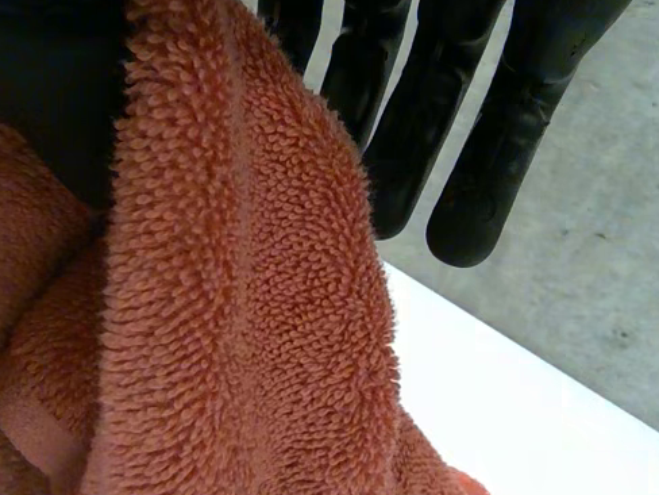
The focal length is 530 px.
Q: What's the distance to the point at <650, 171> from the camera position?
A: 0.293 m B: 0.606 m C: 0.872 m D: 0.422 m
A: B: 0.606 m
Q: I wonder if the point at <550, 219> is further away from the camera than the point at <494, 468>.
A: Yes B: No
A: A: Yes
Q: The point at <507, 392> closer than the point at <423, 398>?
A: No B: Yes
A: A: No
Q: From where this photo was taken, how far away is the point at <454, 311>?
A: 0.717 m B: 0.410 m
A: A: 0.717 m
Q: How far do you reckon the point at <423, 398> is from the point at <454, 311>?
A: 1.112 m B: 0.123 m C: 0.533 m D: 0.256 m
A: D: 0.256 m
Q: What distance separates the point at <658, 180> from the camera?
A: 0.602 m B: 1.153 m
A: A: 0.602 m
